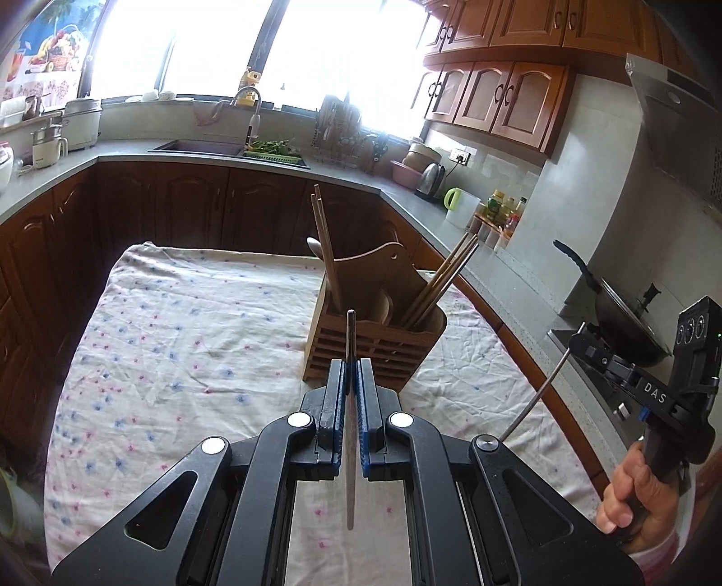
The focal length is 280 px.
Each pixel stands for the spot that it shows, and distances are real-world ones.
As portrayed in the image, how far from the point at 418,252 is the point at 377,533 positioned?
0.887m

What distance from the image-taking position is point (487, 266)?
81.6 cm

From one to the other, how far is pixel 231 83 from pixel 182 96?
13.41 inches

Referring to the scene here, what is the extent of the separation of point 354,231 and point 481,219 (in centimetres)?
62.4

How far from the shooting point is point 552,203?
2.440 ft

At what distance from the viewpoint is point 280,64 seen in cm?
130.1

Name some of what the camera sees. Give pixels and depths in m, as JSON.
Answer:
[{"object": "wooden utensil holder", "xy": [375, 343], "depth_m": 0.315}, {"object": "floral cloth", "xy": [181, 325], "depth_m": 0.346}, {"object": "thin metal chopstick", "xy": [350, 333], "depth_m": 0.136}]

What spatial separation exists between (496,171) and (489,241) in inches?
20.61

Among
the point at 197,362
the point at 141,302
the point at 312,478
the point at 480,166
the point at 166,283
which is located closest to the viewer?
the point at 312,478

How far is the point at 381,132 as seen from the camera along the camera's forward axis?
1445 mm

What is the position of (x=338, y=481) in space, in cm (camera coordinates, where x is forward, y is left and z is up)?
(24.7, 0.9, -19.5)

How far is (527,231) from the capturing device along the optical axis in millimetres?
854

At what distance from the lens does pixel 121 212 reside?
96.3 cm

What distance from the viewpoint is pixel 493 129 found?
911 millimetres

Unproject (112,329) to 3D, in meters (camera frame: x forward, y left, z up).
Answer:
(0.287, 0.332, -0.048)

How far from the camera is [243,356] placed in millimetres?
345

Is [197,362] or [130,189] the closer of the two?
[197,362]

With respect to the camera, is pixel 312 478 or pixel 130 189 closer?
pixel 312 478
